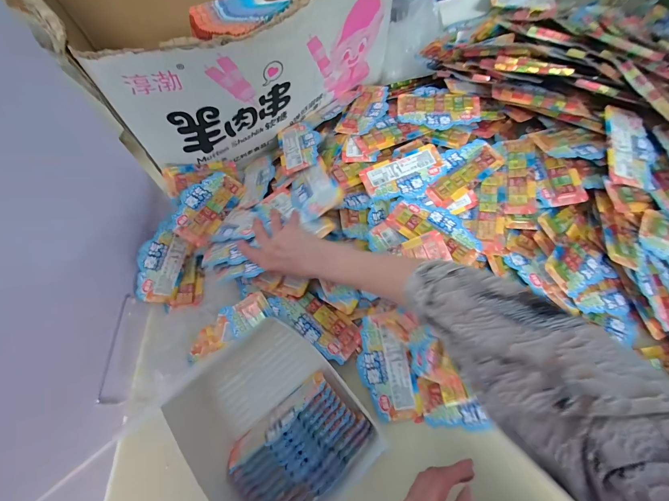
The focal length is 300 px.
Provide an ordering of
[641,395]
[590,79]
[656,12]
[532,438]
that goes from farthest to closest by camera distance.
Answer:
[656,12] → [590,79] → [532,438] → [641,395]

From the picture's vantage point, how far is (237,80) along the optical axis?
0.42 m

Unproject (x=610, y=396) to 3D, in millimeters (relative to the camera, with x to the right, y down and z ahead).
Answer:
(166, 88, 187)

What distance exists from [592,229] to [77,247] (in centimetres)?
75.3

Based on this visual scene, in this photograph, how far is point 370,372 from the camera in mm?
450

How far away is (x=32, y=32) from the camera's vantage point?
401mm

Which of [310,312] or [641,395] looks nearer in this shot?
[641,395]

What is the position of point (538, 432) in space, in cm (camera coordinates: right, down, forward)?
(15.6, 13.9, 23.8)

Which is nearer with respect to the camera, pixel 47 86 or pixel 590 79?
pixel 47 86

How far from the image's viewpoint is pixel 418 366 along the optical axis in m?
0.43

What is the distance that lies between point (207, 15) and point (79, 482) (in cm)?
63.2

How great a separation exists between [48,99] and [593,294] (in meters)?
0.83

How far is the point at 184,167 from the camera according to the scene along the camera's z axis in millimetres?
523

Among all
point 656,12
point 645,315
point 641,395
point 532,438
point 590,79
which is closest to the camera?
point 641,395

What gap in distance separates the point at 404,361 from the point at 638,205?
1.413 feet

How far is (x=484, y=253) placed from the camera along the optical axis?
1.632 ft

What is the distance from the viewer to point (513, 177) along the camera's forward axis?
506 millimetres

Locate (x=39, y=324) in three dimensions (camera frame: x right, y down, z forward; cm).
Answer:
(-33.7, 8.4, 35.0)

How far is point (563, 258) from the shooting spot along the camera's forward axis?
0.45 meters

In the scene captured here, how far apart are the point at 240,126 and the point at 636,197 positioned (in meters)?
0.64

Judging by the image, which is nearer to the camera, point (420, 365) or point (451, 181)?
point (420, 365)

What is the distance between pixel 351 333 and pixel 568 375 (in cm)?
29.9

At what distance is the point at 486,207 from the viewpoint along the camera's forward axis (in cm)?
50.0
